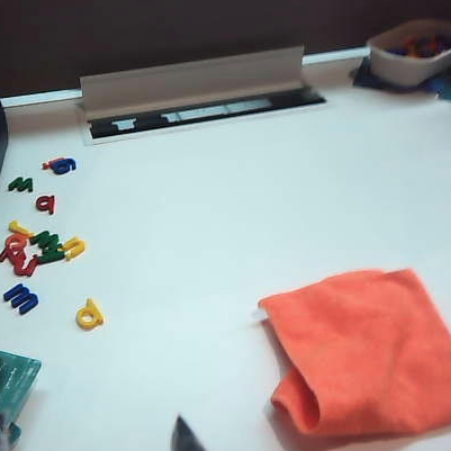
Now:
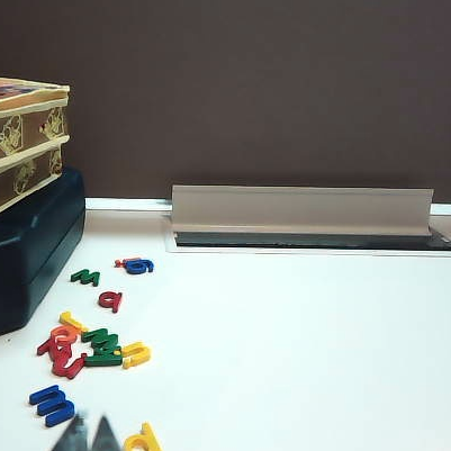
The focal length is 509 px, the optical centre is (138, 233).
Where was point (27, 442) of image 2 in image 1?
[10, 327]
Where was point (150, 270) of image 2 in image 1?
[73, 168]
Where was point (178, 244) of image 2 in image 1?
[93, 136]
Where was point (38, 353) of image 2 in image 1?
[0, 260]
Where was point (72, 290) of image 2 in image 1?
[12, 199]
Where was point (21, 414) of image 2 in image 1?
[1, 309]
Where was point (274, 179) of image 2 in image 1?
[169, 55]
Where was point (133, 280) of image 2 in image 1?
[61, 180]
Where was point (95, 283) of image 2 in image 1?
[30, 189]
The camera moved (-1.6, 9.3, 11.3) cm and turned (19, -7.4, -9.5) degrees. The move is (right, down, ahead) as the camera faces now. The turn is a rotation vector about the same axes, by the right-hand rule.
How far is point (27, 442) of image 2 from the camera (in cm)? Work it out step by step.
Match in image 1: (10, 327)
Lens distortion: small
With the camera's turn undone = (10, 327) rotated by (-19, 7.4, 9.5) degrees = (38, 494)
Parallax in y = 494 - 442 = 52 px
Pixels from centre = 494 - 233 = 261 px
Depth = (focal length * move down - pixels from centre * move ahead) / parallax = (509 * 9.3 - 261 * 11.3) / 52 = (4733.7 - 2949.3) / 52 = 1784.4 / 52 = 34.3 cm
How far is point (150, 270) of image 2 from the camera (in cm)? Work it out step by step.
Match in image 1: (73, 168)
Lens distortion: small
With the camera's turn undone = (73, 168) rotated by (-19, 7.4, 9.5) degrees = (137, 333)
Parallax in y = 333 - 270 = 63 px
Pixels from centre = 333 - 233 = 100 px
Depth = (focal length * move down - pixels from centre * move ahead) / parallax = (509 * 9.3 - 100 * 11.3) / 63 = (4733.7 - 1130) / 63 = 3603.7 / 63 = 57.2 cm
